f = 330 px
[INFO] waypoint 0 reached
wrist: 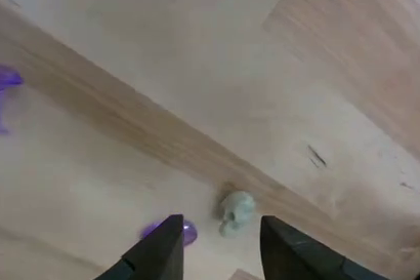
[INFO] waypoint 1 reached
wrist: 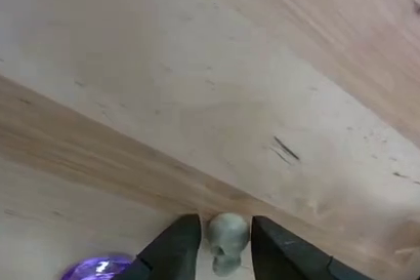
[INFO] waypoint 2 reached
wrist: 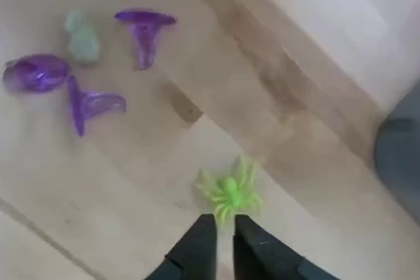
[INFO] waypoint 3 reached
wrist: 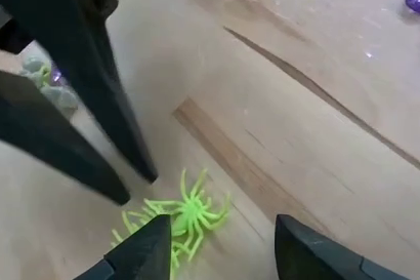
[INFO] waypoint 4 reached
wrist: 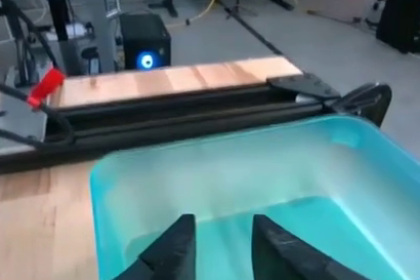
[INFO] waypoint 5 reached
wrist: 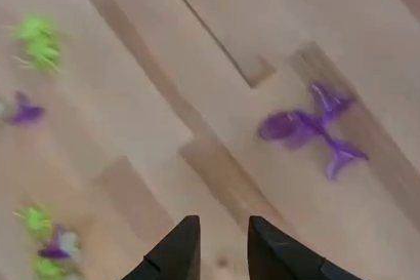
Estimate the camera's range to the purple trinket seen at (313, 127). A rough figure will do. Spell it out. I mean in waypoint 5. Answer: Nineteen centimetres.
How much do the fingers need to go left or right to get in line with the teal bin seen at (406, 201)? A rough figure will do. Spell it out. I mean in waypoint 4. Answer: Right twelve centimetres.
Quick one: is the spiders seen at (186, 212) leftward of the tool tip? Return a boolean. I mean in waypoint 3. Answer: True
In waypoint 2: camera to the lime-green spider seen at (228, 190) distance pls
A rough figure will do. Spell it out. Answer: Fifteen centimetres.
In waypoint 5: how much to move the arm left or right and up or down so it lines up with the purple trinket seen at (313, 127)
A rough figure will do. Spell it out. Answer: Right five centimetres, then up two centimetres.
